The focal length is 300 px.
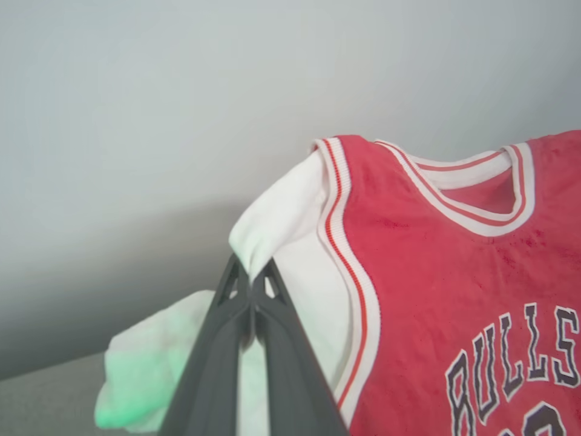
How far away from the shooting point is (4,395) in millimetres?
155

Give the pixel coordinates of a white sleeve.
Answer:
(281, 212)

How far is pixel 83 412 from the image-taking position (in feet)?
0.551

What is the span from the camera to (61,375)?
6.80 inches

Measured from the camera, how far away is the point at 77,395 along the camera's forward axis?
0.171m

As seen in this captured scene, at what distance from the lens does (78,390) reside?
17.3cm
